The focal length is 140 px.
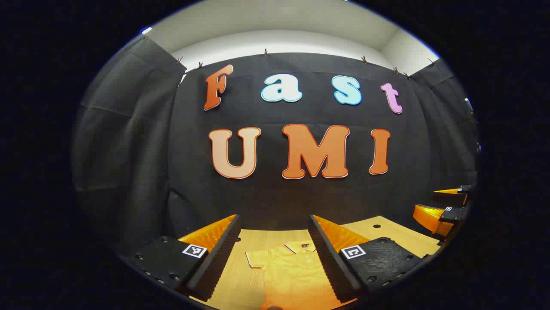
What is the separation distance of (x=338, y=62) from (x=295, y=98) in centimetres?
51.0

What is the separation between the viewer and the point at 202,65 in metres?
0.764

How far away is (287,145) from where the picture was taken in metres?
0.757

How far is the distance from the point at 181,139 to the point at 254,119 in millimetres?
528

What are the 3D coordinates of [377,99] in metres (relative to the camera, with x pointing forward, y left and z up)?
(0.676, -0.712, 0.469)

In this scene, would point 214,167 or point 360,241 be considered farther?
point 214,167

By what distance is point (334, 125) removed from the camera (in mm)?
709

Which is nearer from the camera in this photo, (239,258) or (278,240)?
(239,258)

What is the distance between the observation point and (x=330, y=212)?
2.477ft

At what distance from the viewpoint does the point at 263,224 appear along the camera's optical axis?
0.775 m

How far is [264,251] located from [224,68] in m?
1.321

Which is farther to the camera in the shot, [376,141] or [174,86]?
[174,86]

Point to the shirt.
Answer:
[292, 275]

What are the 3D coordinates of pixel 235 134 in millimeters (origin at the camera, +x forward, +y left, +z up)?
(768, 229, 156)

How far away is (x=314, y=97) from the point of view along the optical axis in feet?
2.392

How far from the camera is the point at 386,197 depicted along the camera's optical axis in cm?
70.3

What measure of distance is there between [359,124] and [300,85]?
45.1 centimetres

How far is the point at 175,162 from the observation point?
2.541ft
